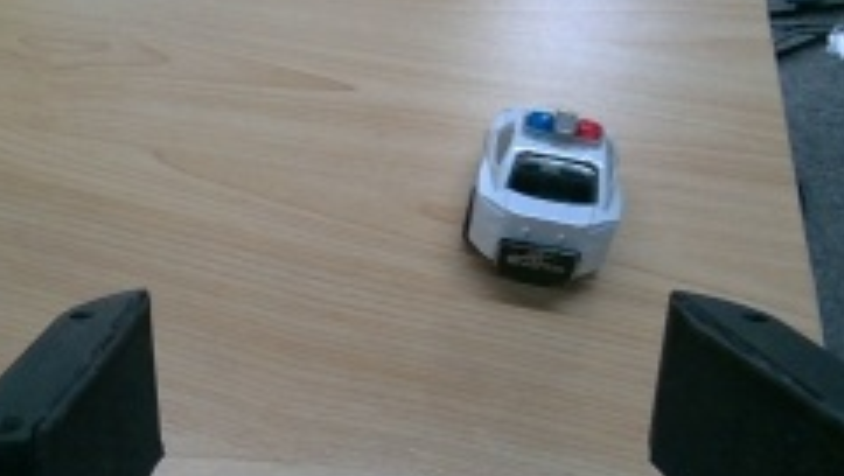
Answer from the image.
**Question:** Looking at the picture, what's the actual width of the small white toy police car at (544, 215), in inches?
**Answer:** I'd say 1.5 in.

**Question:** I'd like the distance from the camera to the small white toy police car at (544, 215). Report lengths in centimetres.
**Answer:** 20.0 cm from the camera.

